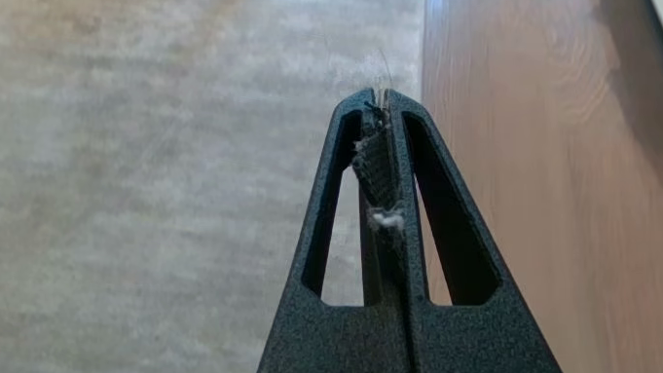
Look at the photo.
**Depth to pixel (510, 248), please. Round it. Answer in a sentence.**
Pixel (510, 248) sits about 102 cm away.

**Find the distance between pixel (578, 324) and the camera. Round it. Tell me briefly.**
Roughly 94 cm.

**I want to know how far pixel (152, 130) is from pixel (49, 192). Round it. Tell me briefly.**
20 cm

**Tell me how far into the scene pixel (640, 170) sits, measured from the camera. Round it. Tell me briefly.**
About 115 cm.

